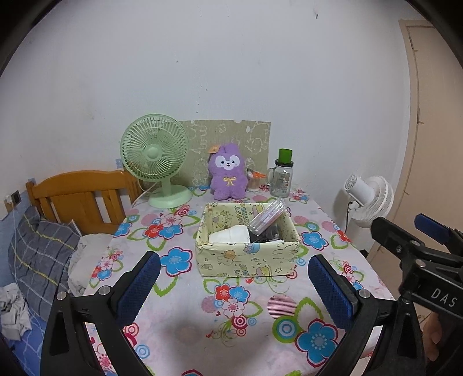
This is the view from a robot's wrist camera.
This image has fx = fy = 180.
**Question:** Which appears later when sweeping across the photo from left to right, the green desk fan or the green lid?
**Answer:** the green lid

**Question:** To help a person at the camera spot the green desk fan, should I tell them it's right or left of the purple plush rabbit?
**Answer:** left

